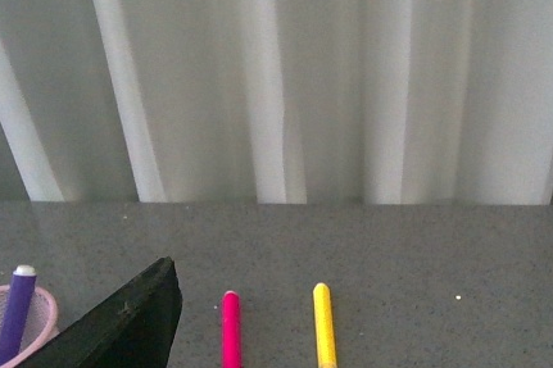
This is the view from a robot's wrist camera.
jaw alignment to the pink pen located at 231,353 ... 10.0 cm to the left, then 28.8 cm down
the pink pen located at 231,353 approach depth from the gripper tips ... 21.7 cm
